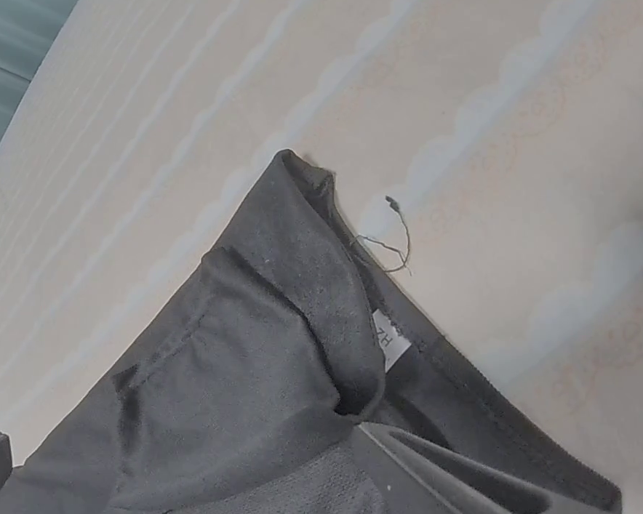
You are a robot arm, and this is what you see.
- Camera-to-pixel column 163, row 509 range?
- It's roughly 0.162 m from the lens.
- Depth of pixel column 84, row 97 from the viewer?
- The camera is 0.457 m from pixel column 84, row 97.
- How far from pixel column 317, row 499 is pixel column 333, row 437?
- Around 0.026 m.
